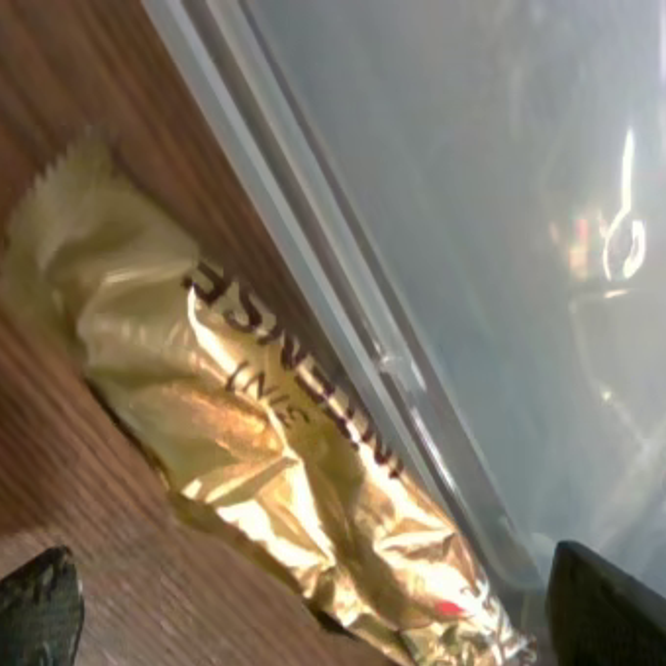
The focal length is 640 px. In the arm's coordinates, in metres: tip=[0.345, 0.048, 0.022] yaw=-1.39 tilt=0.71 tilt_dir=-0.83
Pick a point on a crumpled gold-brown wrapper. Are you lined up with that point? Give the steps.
Crumpled gold-brown wrapper: at (257, 441)
Going straight down, the gripper lands at: (233, 528)
Offset right in the picture ≈ 0.002 m
Offset up in the picture ≈ 0.017 m
Picture right, in the arm's axes = (cos(yaw), sin(yaw)) = (cos(-1.39), sin(-1.39)) = (0.180, -0.984)
Picture up, in the arm's axes = (-sin(yaw), cos(yaw)) = (0.984, 0.180)
Move = offset right × picture right + offset up × picture up = 0.002 × (0.180, -0.984) + 0.017 × (0.984, 0.180) = (0.017, 0.001) m
Goal = tip + move = (0.345, 0.048) + (0.017, 0.001) = (0.362, 0.049) m
Length of the move = √(0.017² + 0.001²) = 0.017 m
Lined up (within 0.02 m)? 0.017 < 0.02, so yes
